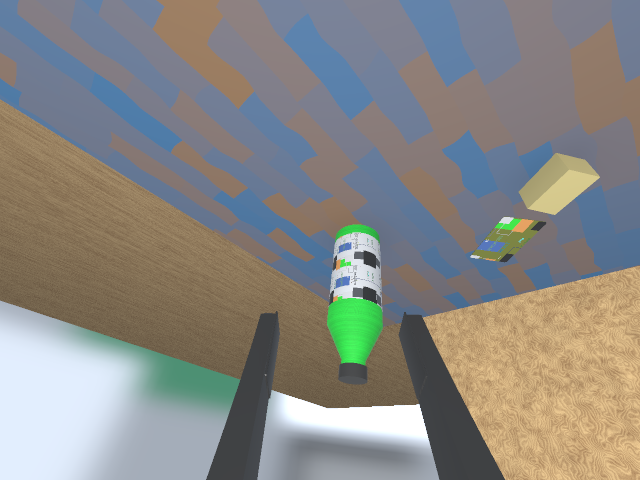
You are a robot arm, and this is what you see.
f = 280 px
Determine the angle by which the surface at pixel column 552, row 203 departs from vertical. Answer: 90°.
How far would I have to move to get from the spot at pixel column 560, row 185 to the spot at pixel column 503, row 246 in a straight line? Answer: 13 cm.
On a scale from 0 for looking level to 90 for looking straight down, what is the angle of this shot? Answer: 40°.
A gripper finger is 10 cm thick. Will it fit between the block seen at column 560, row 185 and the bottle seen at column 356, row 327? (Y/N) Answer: Y.
